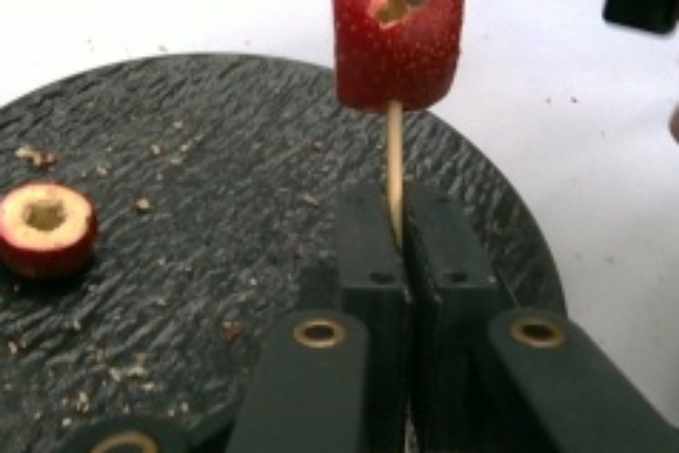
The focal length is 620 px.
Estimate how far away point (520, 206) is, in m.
0.224
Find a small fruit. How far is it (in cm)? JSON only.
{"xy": [44, 220], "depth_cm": 18.8}
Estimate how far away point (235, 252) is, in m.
0.209
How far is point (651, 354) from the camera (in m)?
0.216
